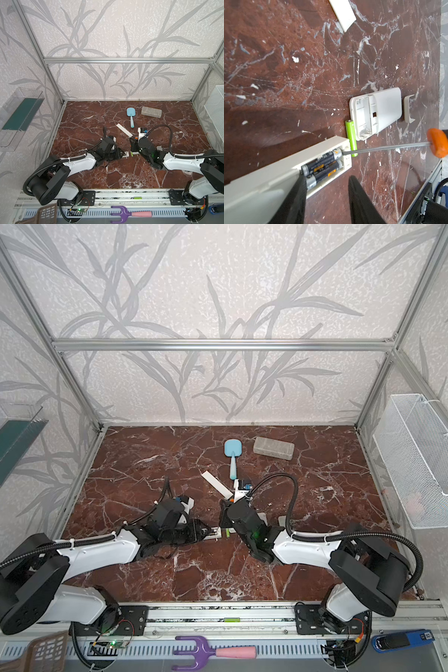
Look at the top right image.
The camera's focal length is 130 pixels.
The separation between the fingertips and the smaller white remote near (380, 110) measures 12.5 cm.
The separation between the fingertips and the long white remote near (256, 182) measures 4.7 cm.
